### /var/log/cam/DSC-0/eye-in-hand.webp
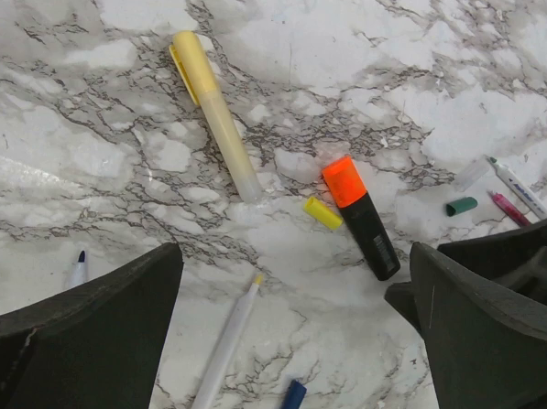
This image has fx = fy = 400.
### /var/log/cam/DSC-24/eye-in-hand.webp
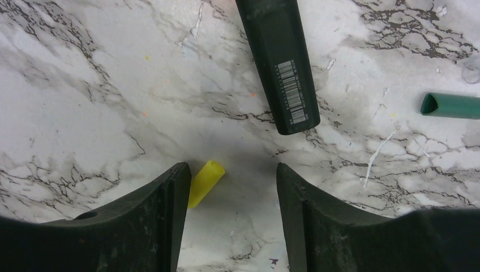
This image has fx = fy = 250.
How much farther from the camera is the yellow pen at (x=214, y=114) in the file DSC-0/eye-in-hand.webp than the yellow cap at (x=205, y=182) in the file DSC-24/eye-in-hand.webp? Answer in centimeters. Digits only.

10.4

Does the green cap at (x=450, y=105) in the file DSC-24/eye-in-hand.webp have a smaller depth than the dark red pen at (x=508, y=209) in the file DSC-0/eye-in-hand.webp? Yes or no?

yes

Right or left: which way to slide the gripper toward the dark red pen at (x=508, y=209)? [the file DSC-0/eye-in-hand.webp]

right

